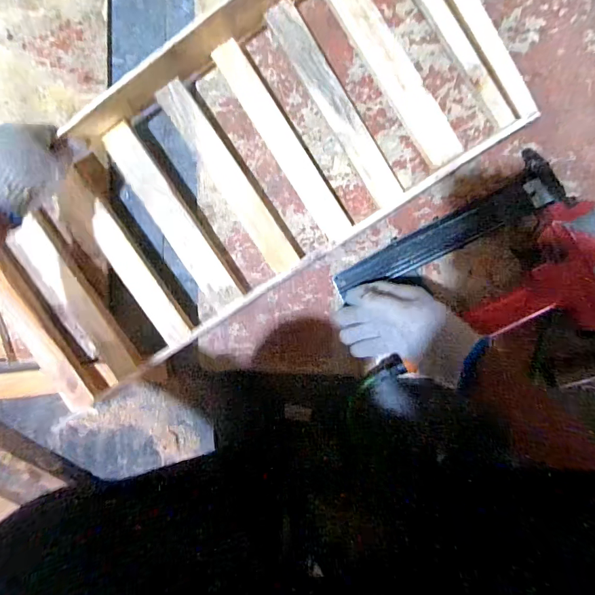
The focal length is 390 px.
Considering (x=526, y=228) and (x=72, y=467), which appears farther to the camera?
(x=72, y=467)

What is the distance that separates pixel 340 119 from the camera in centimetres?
46.3

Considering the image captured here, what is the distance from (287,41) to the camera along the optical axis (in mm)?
445

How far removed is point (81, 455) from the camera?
2.029ft

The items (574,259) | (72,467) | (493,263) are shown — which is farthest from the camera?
(72,467)

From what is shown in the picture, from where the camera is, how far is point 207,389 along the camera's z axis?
0.58m

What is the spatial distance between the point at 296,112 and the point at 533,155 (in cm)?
30.4

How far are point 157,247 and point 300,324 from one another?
0.780 ft

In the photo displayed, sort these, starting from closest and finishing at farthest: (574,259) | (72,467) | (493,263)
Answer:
(574,259) < (493,263) < (72,467)

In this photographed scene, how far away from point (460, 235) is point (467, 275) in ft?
0.17

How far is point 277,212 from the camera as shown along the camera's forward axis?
0.52 metres

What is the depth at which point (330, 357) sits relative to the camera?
55.1 centimetres

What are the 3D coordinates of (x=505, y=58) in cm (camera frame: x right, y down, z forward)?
(23.1, -26.6, 40.5)

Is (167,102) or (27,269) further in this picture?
(27,269)

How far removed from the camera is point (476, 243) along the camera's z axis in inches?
19.57

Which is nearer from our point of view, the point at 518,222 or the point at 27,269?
the point at 518,222

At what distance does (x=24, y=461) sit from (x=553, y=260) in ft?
2.55

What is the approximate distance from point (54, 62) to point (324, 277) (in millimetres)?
478

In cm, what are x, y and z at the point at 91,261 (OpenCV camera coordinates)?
(-29.1, -5.4, 54.2)

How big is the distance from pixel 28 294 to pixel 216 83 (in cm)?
39.2

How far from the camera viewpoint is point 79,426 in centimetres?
61.0

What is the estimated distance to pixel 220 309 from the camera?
0.51m

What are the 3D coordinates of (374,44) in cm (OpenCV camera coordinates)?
(9.4, -31.2, 44.5)
